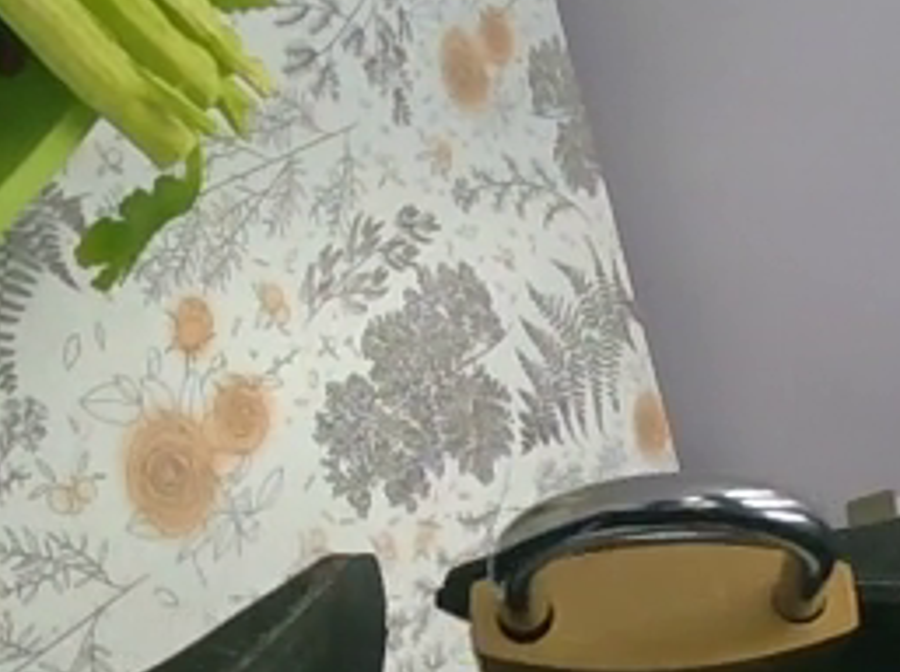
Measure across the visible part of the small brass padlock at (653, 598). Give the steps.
Physical span ≈ 4.0 cm
Opposite edges: (470, 612), (851, 584)
Span in pixels = √((851 - 470)² + (612 - 584)²) = 382 px
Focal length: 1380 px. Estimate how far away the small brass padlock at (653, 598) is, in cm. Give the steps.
Distance = focal length · physical span / span in pixels = 1380 · 4.0 / 382 = 14.5 cm
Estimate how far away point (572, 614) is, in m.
0.140
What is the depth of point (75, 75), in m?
0.340
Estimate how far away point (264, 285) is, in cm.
53.6
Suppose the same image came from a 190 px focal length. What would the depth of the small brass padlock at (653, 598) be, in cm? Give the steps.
Distance = focal length · physical span / span in pixels = 190 · 4.0 / 382 = 2.0 cm
